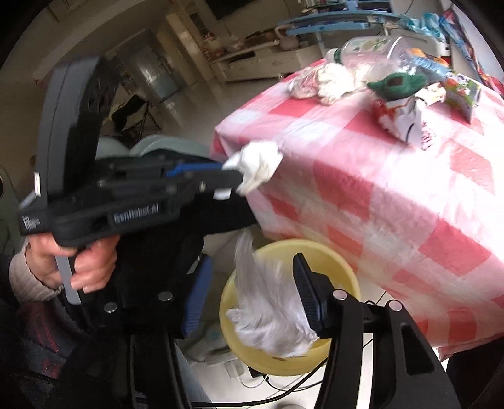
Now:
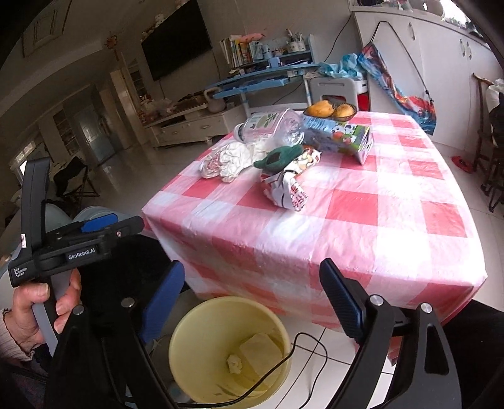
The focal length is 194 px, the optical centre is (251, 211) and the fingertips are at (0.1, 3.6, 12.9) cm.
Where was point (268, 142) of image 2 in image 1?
[376, 68]
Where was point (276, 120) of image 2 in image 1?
[388, 45]
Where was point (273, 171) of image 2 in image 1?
[392, 97]
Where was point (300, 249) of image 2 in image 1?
[431, 198]
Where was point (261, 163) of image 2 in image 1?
[378, 84]
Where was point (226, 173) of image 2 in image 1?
[326, 93]
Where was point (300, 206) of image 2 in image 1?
[427, 145]
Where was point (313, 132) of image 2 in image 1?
[423, 72]
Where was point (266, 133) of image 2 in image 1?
[377, 57]
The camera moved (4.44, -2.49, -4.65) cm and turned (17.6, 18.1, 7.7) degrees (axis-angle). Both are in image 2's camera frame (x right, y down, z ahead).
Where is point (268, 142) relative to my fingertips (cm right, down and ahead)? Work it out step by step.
Same point in image 1: (376, 68)
Lens distortion: too large to triangulate
Depth ≈ 29.3 cm
Right of the camera ≈ 2.7 cm
Down from the camera ≈ -11.0 cm
Offset = (right, down, depth) - fingertips = (2.7, -11.0, 29.3) - (0.1, 3.6, 12.9) = (2.6, -14.6, 16.4) cm
Between the fingers? no
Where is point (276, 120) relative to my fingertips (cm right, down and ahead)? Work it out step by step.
Same point in image 1: (388, 45)
Lens distortion: too large to triangulate
Depth ≈ 24.8 cm
Right of the camera ≈ 3.4 cm
Down from the camera ≈ -12.7 cm
Offset = (right, down, depth) - fingertips = (3.4, -12.7, 24.8) - (0.1, 3.6, 12.9) = (3.3, -16.3, 11.9) cm
Between the fingers? no
